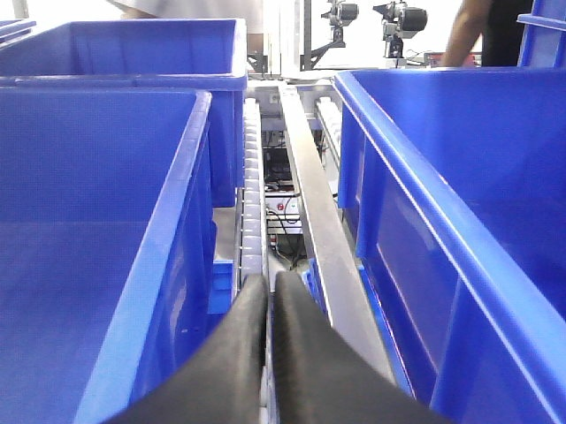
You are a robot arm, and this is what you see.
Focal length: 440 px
can see the steel rail - Yes
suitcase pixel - Not in frame
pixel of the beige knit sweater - Not in frame
